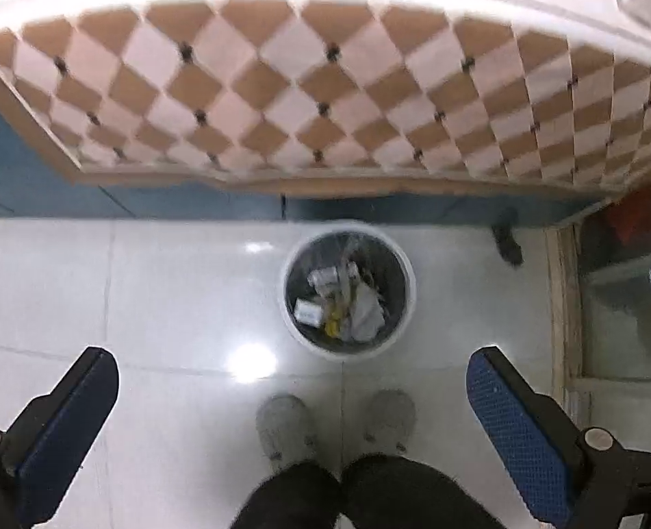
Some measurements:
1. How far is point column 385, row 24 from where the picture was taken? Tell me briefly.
Maybe 28.2 cm.
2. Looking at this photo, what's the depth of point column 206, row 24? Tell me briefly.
Close to 27.4 cm.
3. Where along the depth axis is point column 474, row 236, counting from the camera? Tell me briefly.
Depth: 106.8 cm.
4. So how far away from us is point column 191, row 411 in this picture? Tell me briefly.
It's roughly 93.4 cm from the lens.
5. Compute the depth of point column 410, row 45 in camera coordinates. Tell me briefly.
30.4 cm, roughly.
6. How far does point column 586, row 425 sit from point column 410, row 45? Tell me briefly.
Looks like 111.9 cm.
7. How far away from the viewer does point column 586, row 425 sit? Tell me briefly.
Maybe 95.3 cm.
